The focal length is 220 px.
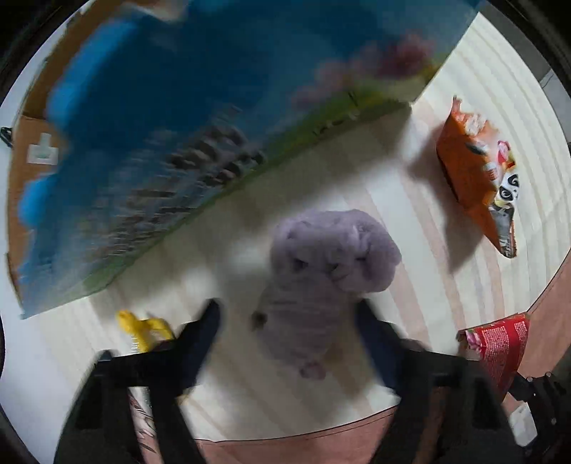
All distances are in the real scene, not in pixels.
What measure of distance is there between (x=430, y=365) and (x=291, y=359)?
0.084 metres

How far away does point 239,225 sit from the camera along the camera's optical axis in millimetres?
123

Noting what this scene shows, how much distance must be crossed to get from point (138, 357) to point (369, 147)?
15.0 cm

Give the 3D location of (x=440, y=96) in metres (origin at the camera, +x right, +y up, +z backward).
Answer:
(0.104, 0.097, -0.099)

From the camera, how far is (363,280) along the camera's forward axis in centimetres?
10.4

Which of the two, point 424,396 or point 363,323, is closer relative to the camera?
point 424,396

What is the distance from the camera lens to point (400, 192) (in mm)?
112

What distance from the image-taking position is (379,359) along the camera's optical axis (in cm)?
8.0

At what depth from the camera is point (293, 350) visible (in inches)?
4.65

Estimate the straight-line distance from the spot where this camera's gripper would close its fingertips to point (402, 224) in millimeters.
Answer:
81

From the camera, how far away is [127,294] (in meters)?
0.137

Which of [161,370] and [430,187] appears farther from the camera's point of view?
[430,187]

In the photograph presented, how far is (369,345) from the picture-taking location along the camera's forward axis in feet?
0.294

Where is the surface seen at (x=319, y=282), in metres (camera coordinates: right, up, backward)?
(0.017, -0.022, -0.112)

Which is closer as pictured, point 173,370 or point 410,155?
point 173,370

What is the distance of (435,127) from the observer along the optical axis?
102mm

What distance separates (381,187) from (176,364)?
0.419 ft

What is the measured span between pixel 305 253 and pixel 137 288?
12.8 cm

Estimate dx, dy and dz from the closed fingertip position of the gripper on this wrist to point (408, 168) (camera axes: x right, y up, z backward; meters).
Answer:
(0.070, 0.076, 0.022)

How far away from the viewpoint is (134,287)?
0.445ft

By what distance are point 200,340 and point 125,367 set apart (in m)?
0.035

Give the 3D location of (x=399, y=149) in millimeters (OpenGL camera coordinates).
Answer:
(65, 52, -108)

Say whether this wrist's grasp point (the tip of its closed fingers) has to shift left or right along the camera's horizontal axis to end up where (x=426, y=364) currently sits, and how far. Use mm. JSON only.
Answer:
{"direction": "right", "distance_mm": 48}

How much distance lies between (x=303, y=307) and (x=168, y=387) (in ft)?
0.260
